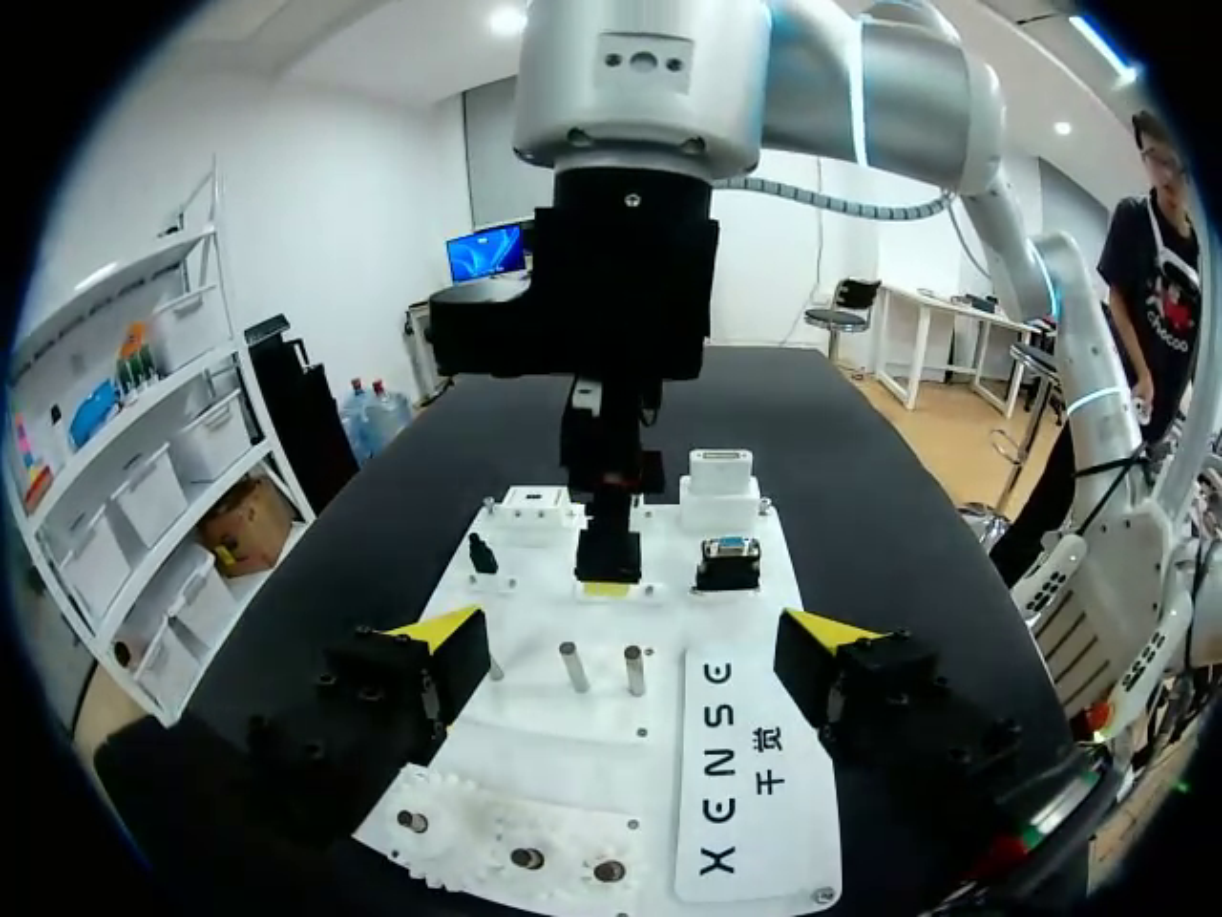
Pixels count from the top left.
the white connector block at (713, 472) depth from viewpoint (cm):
28.2
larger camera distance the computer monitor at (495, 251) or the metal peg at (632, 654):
computer monitor
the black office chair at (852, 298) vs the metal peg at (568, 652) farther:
black office chair
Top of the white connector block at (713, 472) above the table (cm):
6.3
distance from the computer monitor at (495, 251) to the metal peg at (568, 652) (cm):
305.3
